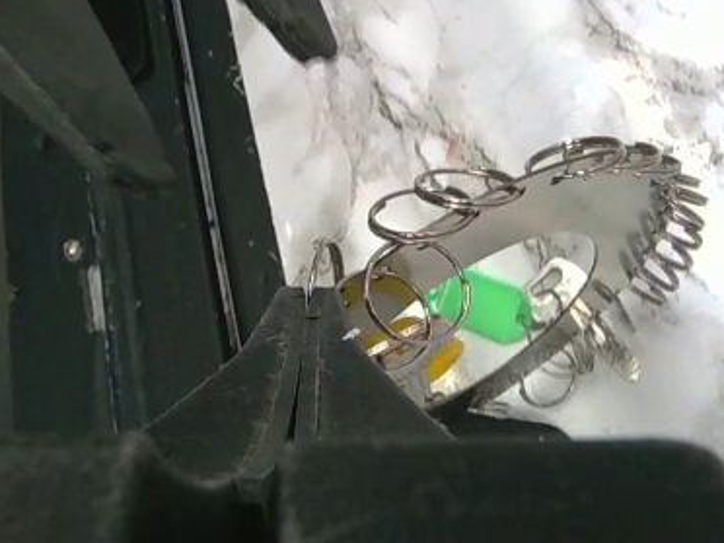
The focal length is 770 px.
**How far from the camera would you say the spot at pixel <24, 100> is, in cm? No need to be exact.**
~10 cm

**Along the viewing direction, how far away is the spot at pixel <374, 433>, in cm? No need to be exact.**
~8 cm

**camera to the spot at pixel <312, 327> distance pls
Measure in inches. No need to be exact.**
~5 in

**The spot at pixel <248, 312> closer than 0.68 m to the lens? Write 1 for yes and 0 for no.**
1

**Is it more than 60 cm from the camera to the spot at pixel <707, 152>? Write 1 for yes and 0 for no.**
0

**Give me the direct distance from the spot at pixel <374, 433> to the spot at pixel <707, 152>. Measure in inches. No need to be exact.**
~10 in

